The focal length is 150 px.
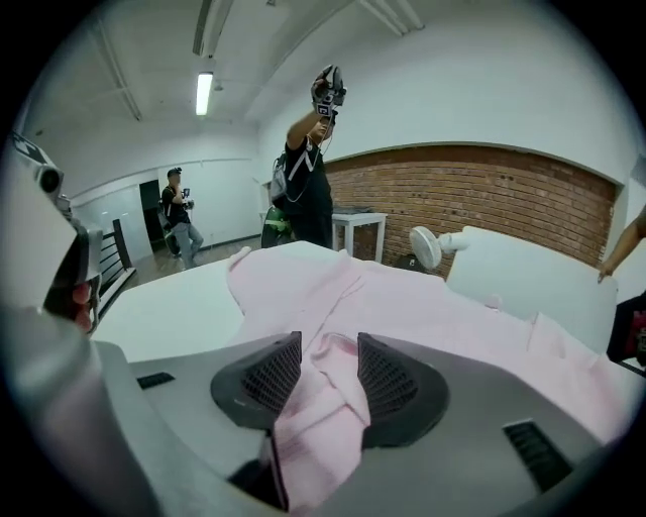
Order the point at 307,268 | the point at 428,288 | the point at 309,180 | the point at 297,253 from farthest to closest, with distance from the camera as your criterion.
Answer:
1. the point at 309,180
2. the point at 297,253
3. the point at 307,268
4. the point at 428,288

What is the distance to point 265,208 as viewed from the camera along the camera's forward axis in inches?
150.59

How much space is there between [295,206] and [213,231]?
3416mm

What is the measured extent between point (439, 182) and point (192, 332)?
1.70 meters

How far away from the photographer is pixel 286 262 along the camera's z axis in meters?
0.37

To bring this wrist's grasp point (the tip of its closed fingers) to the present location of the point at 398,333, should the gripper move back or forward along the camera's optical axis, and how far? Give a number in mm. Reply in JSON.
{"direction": "forward", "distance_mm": 43}

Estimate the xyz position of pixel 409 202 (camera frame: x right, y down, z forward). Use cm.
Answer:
(80.8, -58.3, 135.9)

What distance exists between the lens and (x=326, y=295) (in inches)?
8.81

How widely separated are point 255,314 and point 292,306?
5.2cm

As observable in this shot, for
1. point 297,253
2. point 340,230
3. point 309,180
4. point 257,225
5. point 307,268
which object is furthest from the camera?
point 257,225

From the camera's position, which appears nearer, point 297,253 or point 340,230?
point 297,253

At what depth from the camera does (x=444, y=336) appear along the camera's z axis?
0.14 m

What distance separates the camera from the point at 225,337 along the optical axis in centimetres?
15.7

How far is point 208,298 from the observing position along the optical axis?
23.3 centimetres

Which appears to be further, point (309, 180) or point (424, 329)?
point (309, 180)

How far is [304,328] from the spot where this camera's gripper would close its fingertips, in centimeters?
6.1

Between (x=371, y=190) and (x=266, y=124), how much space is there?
312.5 cm

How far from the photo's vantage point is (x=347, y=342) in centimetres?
14.3

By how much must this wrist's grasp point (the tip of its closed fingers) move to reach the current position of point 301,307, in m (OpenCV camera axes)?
(-0.029, 0.010, 0.095)

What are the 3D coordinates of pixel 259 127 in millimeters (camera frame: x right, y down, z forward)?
(-1687, -3320, 2898)

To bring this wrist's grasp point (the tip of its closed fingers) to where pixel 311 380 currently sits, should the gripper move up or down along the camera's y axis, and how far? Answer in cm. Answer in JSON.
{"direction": "down", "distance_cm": 4.4}

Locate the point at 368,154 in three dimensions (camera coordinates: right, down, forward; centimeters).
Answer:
(46.4, -120.0, 149.4)

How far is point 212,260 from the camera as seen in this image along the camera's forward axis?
8.364 ft

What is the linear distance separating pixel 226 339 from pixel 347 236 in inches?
46.18

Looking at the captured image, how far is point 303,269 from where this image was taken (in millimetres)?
332

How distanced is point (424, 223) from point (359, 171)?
961mm

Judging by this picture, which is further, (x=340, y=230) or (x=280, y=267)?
(x=340, y=230)
